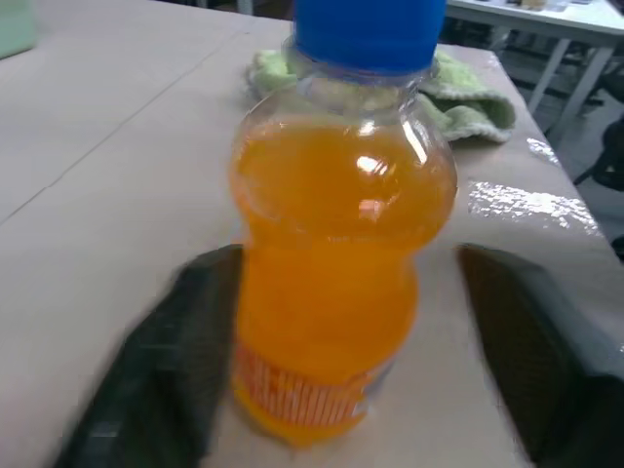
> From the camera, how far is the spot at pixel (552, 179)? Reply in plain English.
Its depth is about 12 in.
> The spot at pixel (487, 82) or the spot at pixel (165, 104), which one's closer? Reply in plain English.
The spot at pixel (165, 104) is nearer.
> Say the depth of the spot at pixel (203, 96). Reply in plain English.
It's about 15 in away.
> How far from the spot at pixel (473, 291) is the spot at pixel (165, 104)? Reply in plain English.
My estimate is 13 in.
